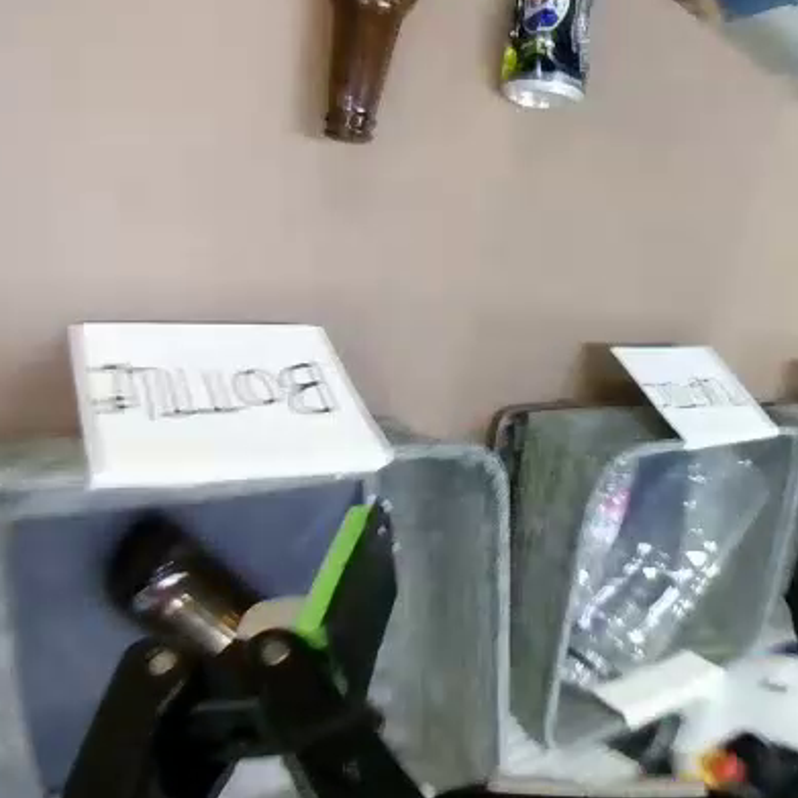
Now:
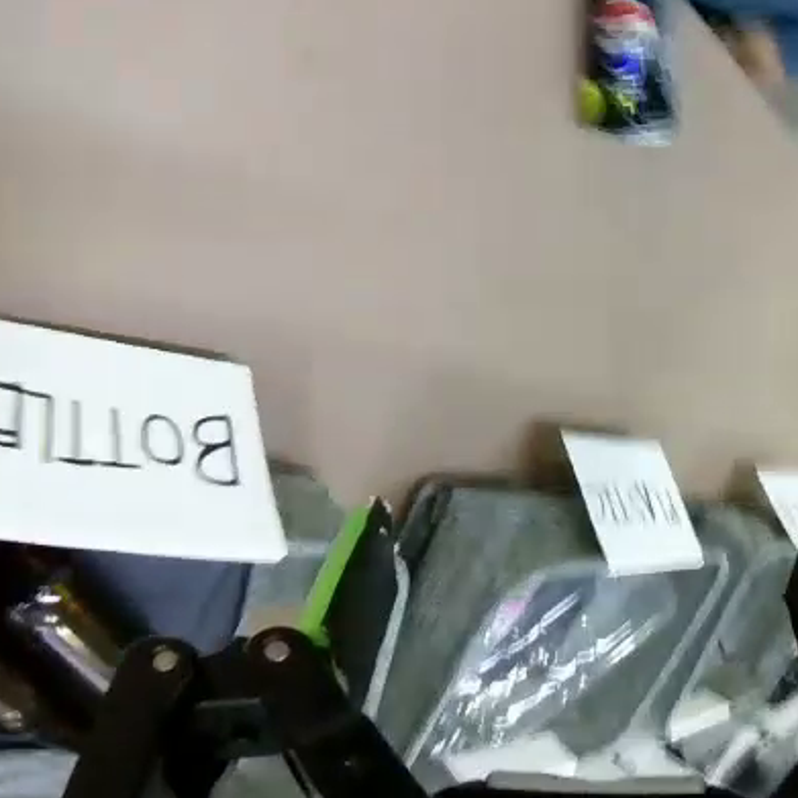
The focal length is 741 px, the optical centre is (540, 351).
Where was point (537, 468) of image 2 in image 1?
[600, 390]
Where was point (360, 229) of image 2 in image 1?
[382, 191]
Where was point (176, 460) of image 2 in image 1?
[272, 400]
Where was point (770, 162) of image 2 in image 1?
[726, 70]
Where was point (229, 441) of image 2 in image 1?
[318, 380]
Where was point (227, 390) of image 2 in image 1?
[304, 345]
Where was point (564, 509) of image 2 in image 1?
[635, 414]
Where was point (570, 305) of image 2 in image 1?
[585, 229]
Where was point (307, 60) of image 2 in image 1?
[299, 55]
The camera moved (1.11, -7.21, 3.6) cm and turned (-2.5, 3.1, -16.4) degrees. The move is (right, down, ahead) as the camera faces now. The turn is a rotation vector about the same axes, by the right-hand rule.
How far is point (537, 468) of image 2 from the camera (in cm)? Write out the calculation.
Match in image 1: (600, 390)
Lens distortion: small
Without the rotation = (600, 390) rotated by (2.5, -3.1, 16.4) degrees = (551, 368)
Shift in y = 368 − 468 = -100 px
Pixels from centre = 368 − 351 = 17 px
Depth = (focal length × move down − pixels from centre × move ahead) / shift = (741 × (-7.21) − 17 × 3.6) / (-100) = (-5342.61 − 61.2) / (-100) = -5403.81 / (-100) = 54.0 cm
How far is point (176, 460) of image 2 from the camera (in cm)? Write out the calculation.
Match in image 1: (272, 400)
Lens distortion: too large to triangulate
Depth by eye ≈ 27.1 cm
